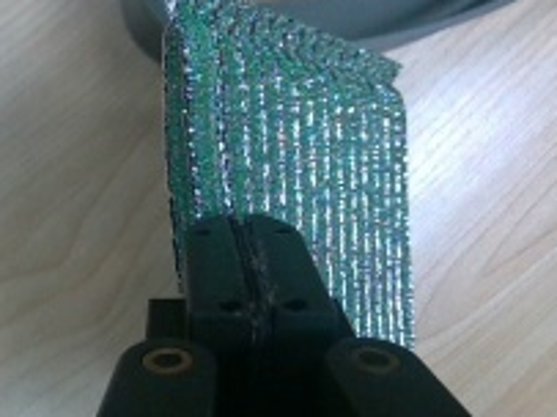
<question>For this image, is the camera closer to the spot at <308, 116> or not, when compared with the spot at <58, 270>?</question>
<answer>yes</answer>
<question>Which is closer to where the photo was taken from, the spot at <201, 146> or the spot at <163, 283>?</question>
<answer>the spot at <201, 146></answer>
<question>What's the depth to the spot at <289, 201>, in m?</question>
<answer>approx. 0.150 meters</answer>
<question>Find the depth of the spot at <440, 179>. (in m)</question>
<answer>approx. 0.248 meters</answer>
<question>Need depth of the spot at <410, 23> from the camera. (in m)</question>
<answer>approx. 0.236 meters</answer>
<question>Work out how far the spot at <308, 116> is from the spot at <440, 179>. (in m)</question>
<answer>approx. 0.106 meters</answer>
